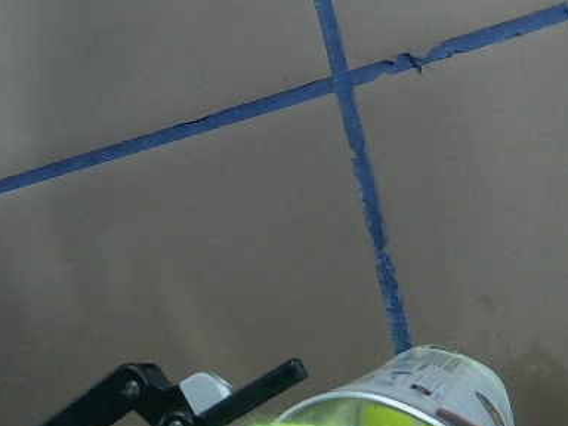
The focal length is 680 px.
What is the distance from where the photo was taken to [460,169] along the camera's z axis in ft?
1.276

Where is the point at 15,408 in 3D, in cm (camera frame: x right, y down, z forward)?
(-18.6, 13.6, 46.1)

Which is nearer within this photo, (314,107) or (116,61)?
(314,107)

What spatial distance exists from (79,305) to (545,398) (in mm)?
289

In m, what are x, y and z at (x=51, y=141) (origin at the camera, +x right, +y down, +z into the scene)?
(-0.163, -0.050, 0.468)

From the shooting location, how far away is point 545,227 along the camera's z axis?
14.75 inches

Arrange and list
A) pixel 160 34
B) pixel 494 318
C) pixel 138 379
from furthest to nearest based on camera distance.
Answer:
pixel 160 34, pixel 494 318, pixel 138 379

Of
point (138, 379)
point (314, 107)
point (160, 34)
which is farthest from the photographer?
point (160, 34)

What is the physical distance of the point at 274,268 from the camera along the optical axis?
41.6cm

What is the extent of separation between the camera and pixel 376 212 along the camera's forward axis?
0.401 m

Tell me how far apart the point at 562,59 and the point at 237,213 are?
0.660 ft

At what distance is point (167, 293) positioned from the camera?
0.434 metres

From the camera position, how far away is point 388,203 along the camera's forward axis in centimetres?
39.9

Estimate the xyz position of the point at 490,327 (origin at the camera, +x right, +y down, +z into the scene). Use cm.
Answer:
(11.1, 6.2, 37.9)

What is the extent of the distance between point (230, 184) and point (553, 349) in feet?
0.674

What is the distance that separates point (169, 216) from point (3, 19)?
0.200 metres

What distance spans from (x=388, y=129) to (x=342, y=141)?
2.7 cm

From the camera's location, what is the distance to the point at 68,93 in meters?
0.467

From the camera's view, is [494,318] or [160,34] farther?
[160,34]

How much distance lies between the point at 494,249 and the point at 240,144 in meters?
0.162

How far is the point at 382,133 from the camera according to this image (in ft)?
1.322

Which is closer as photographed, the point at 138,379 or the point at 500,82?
the point at 138,379

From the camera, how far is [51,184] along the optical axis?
466 mm
